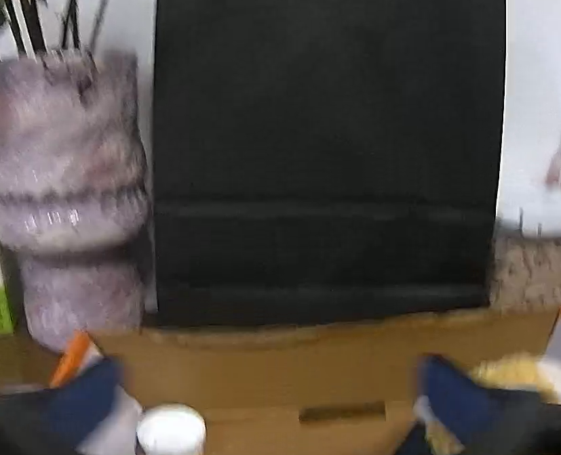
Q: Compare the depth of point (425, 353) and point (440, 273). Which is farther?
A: point (440, 273)
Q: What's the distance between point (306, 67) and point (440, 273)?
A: 7.4 in
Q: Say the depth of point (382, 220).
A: 14.6 in
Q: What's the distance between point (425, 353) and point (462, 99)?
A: 7.1 in
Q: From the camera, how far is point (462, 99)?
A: 13.5 in
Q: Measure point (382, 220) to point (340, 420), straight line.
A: 5.8 in
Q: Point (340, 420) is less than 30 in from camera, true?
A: yes
